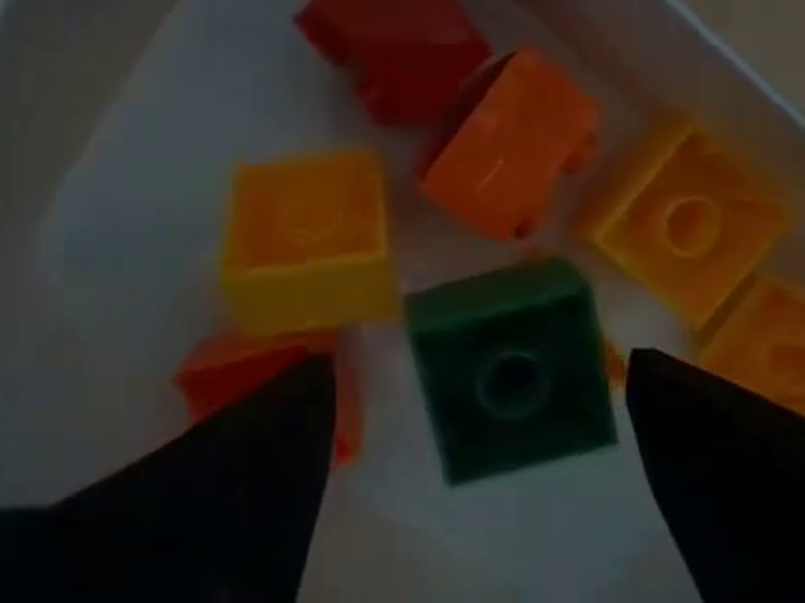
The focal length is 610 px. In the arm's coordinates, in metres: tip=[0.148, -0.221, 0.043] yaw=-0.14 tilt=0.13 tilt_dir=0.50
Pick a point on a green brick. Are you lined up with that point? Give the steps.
Green brick: at (507, 371)
Spot straight below the gripper: (482, 364)
Gap right in the image ≈ 0.005 m
Gap up in the image ≈ -0.002 m
Image right, in the arm's axes = (cos(yaw), sin(yaw)) = (cos(-0.14), sin(-0.14)) = (0.990, -0.140)
Image up, in the arm's axes = (-sin(yaw), cos(yaw)) = (0.140, 0.990)
Move = gap right × image right + gap up × image up = 0.005 × (0.990, -0.140) + (-0.002) × (0.140, 0.990) = (0.005, -0.003) m
Goal = tip + move = (0.148, -0.221) + (0.005, -0.003) = (0.153, -0.224) m
Distance to move = √(0.005² + (-0.003)²) = 0.006 m
Lined up (within 0.02 m)? 0.006 < 0.02, so yes
